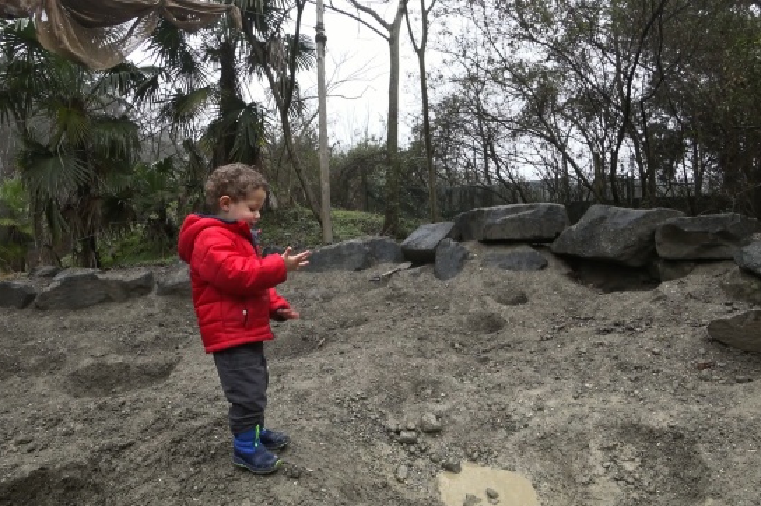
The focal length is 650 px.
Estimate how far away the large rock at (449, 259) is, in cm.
487.9
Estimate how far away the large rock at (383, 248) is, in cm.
547.7
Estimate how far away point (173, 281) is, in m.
4.969
